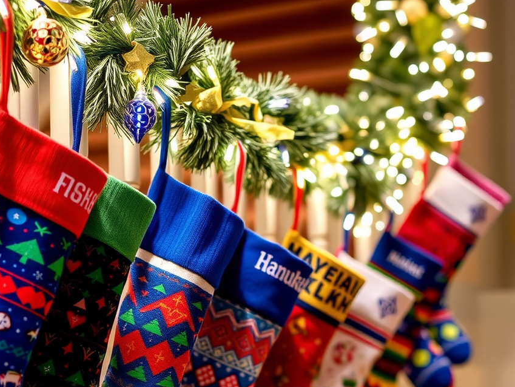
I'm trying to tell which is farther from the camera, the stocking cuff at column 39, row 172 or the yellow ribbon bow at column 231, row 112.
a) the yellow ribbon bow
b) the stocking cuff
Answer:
a
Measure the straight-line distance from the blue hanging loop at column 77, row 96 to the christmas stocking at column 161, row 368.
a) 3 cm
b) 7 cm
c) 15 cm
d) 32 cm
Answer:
d
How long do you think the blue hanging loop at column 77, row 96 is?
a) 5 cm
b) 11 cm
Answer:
b
